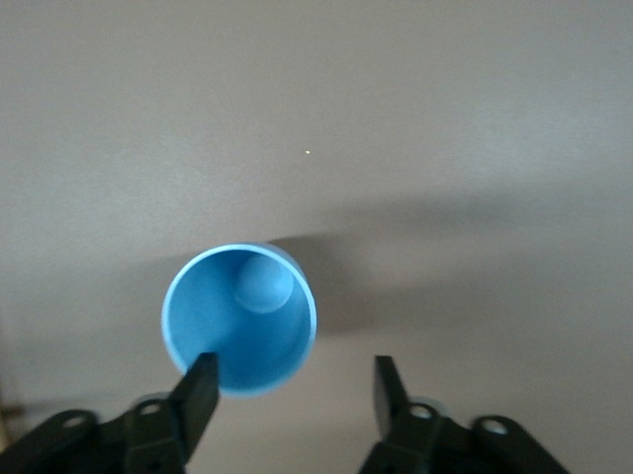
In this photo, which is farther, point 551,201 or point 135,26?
point 551,201

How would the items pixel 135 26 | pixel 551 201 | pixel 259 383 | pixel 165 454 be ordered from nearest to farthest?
pixel 165 454 < pixel 259 383 < pixel 135 26 < pixel 551 201

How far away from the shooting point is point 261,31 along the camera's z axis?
11.04 inches

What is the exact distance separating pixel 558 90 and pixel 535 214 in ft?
0.319

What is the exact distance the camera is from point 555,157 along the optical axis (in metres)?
0.299

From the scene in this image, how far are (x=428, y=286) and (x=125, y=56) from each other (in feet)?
0.940

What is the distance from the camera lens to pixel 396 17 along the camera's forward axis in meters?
0.284

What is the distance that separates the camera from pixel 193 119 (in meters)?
0.284

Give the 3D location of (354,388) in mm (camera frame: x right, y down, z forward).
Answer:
(28, 119, 308)

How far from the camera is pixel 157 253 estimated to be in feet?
0.956

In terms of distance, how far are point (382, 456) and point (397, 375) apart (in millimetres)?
52

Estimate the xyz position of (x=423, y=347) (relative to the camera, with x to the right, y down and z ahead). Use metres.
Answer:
(0.084, 0.085, 0.307)

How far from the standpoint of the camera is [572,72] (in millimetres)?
293

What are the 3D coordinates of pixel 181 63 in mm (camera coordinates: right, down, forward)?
(-102, -131, 280)

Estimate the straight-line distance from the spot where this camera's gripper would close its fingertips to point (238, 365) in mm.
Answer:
72

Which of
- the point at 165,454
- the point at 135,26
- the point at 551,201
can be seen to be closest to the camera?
the point at 165,454

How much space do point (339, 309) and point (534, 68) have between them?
23.9cm

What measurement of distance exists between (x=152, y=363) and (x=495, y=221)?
291mm

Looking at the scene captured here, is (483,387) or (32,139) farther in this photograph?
(483,387)

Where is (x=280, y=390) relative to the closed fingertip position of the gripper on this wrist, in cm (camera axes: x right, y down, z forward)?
(-2.1, 5.7, 14.1)

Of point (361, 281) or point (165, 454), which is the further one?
point (361, 281)

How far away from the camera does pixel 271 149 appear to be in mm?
288

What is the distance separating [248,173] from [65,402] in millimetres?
230

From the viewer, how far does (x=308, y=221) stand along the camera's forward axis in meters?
0.294

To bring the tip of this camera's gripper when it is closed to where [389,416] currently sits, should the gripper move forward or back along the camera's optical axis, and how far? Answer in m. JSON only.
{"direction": "back", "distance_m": 0.041}

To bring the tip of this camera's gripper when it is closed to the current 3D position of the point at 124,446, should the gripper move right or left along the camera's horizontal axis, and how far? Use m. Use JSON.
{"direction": "left", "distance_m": 0.042}

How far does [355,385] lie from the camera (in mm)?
308
